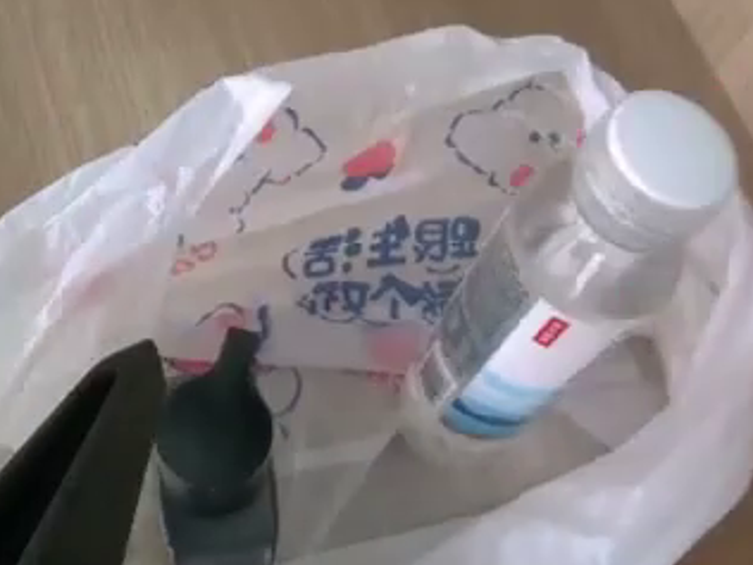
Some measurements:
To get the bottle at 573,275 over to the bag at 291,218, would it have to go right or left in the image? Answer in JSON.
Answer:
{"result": "left"}
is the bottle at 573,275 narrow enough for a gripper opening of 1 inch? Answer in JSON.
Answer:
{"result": false}
